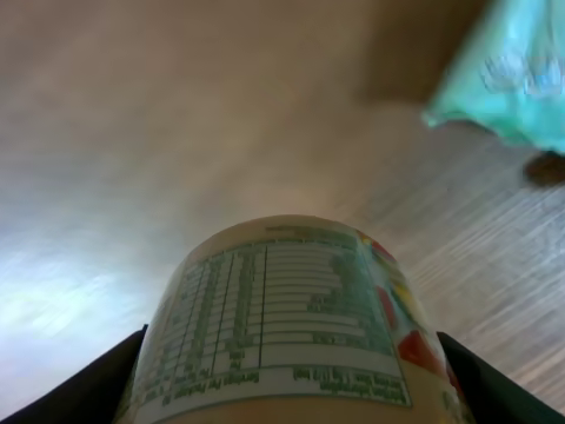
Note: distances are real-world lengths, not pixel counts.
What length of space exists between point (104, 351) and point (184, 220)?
80 millimetres

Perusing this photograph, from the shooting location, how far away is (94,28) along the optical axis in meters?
0.158

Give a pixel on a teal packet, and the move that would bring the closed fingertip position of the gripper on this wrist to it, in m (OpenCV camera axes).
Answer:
(557, 71), offset (0.085, -0.079, 0.023)

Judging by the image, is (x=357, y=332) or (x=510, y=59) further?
(x=510, y=59)

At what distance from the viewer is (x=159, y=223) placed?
0.573 ft

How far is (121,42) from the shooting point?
0.159 meters

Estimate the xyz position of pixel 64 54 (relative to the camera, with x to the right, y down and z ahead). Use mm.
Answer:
(-91, -66, 161)

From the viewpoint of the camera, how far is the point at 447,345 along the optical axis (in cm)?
8.2

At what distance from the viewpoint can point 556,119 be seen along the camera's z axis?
13.0 centimetres

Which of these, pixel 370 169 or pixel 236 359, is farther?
pixel 370 169

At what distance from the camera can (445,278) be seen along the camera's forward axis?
0.174 meters

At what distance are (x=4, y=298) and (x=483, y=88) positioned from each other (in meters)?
0.225

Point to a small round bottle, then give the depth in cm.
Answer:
[286, 307], 7.0 cm

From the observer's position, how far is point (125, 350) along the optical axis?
0.081m

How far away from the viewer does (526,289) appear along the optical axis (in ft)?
0.570

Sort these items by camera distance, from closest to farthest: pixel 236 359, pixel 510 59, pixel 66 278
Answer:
pixel 236 359, pixel 510 59, pixel 66 278

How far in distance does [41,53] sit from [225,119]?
8.1cm

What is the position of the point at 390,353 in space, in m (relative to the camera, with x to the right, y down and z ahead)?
(0.019, 0.025, 0.066)

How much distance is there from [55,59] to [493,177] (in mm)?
193
